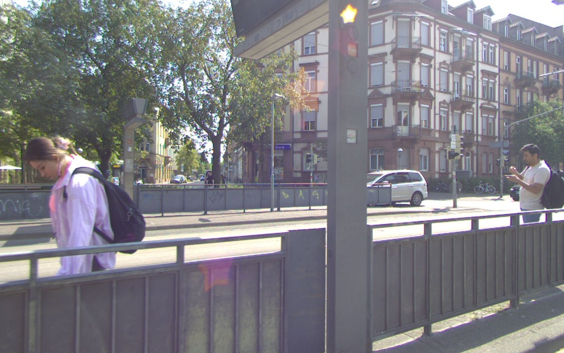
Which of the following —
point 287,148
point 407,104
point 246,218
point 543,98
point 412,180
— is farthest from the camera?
point 543,98

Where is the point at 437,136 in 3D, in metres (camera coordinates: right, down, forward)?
(14.57, -3.56, 34.47)

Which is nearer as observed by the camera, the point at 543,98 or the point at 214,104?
the point at 214,104

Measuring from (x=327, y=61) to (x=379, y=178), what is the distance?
51.6 feet

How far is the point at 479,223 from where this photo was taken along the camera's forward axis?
439 inches

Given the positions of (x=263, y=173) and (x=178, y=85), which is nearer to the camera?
(x=178, y=85)

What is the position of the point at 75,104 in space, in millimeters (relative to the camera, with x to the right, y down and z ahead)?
(-9550, -3189, 16781)

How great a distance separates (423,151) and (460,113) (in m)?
6.56

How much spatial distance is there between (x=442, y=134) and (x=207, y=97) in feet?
78.9

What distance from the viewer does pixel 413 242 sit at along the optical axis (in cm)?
791

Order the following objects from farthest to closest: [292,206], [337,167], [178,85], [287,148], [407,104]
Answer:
[287,148] > [407,104] > [178,85] > [292,206] > [337,167]

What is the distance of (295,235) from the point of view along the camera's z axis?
8.68 meters

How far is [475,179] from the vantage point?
32.2 m

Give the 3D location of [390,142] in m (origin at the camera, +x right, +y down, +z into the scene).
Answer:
(9.53, -2.87, 32.33)

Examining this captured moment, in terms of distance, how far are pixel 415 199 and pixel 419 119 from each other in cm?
1703

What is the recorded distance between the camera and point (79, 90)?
17.4 m

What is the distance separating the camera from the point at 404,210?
1453 cm

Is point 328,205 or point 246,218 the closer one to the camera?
point 328,205

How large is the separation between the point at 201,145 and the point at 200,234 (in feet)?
45.0

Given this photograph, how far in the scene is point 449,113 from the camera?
117ft

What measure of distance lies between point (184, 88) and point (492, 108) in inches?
1324

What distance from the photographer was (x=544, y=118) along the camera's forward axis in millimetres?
36569

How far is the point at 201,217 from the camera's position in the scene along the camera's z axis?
1047cm
